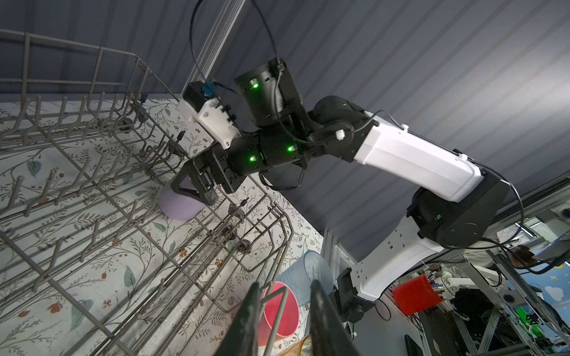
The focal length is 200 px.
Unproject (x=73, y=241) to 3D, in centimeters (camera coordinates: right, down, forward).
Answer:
(-31.2, 8.9, 29.3)

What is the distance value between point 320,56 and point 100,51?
52.2cm

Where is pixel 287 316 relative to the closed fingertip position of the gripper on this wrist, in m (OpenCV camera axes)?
(0.005, 0.186, 0.269)

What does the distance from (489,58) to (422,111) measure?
0.567 ft

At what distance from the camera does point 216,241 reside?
1.343 feet

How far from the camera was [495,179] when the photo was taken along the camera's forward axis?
27.4 cm

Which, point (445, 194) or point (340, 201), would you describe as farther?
point (340, 201)

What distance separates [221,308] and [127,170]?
324 mm

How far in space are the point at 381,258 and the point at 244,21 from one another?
29.34 inches

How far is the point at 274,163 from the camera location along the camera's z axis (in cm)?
28.4

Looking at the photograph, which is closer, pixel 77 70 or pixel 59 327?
pixel 59 327

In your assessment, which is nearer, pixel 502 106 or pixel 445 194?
pixel 445 194

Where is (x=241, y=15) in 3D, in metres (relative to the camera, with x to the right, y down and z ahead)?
(-0.140, -0.488, 0.639)

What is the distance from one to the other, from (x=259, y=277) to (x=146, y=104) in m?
0.545

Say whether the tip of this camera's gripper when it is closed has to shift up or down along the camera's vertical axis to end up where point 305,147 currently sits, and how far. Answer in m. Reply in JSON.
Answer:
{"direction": "up", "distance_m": 0.088}

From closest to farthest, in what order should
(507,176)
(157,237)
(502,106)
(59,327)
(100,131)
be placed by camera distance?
(59,327) → (157,237) → (100,131) → (502,106) → (507,176)

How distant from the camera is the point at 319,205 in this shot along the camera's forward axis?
2.559ft

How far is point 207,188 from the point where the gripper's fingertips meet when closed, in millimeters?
217

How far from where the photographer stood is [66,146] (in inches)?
14.37

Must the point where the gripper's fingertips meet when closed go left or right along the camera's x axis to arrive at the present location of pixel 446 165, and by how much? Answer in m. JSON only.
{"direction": "right", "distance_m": 0.229}

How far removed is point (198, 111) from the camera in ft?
0.892

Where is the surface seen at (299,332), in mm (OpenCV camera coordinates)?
(32, 324, 446)

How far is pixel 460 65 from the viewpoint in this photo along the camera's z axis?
0.521 metres

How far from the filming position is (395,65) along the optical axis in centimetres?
56.2

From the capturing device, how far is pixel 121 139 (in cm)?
45.0

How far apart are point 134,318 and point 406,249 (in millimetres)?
453

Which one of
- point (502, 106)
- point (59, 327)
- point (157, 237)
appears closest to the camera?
point (59, 327)
